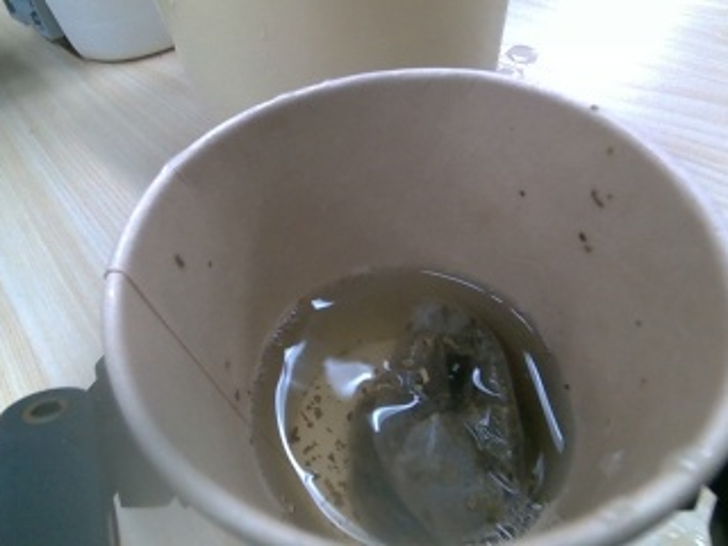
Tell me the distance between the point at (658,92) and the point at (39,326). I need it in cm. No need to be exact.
26 cm.
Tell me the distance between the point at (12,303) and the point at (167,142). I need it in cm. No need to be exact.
10 cm.
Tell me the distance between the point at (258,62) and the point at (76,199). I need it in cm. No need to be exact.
10 cm.
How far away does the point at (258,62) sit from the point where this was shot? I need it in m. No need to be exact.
0.16 m.
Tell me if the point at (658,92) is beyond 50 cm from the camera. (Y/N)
N.
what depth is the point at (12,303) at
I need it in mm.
168 mm.
